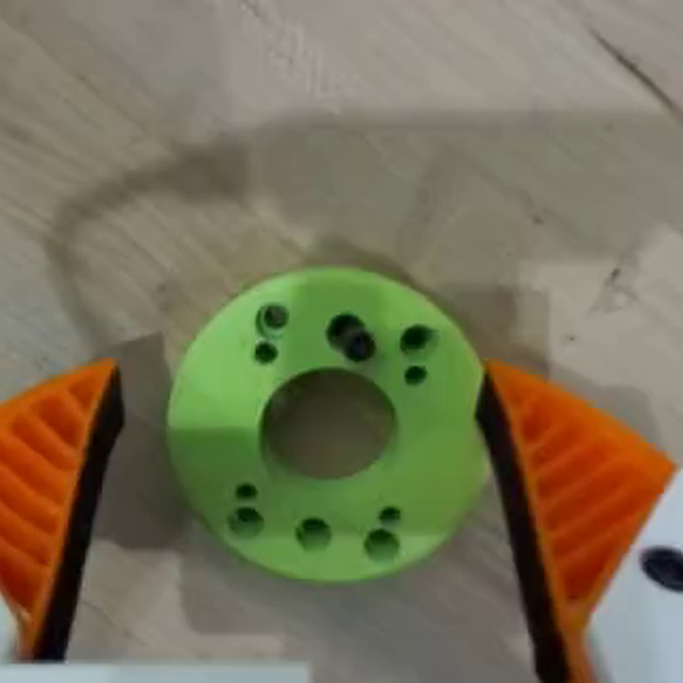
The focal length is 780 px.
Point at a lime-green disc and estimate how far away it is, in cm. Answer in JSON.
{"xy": [330, 530], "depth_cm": 21.9}
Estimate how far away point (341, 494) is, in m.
0.219
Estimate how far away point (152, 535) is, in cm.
23.9
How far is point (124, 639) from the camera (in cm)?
24.4
